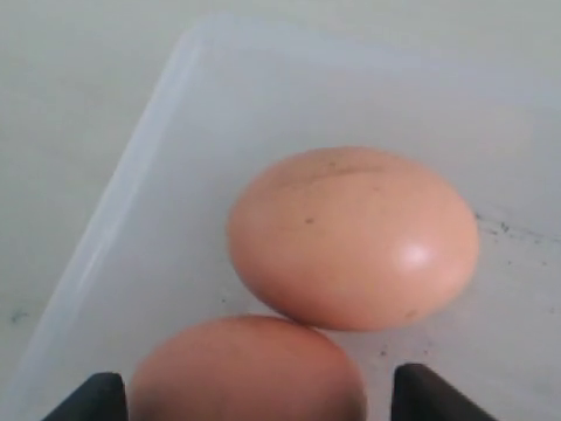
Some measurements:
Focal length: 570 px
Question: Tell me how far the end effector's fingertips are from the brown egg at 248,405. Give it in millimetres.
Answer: Roughly 5 millimetres.

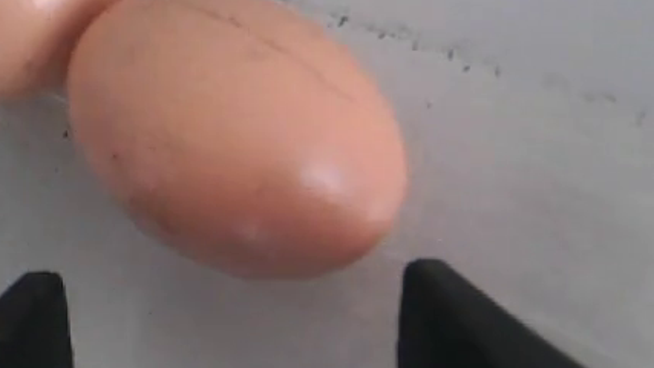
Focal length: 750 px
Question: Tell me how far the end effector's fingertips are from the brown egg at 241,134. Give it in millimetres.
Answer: Roughly 35 millimetres.

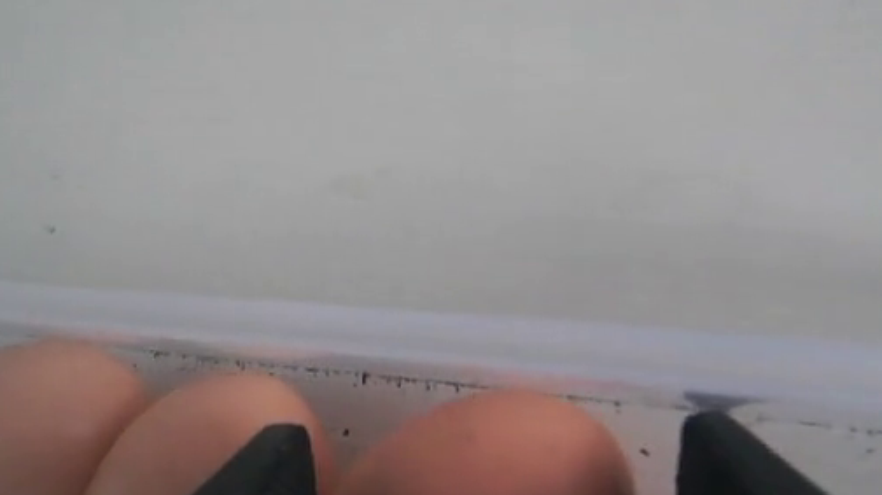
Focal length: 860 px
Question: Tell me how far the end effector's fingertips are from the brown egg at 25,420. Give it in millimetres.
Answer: Roughly 90 millimetres.

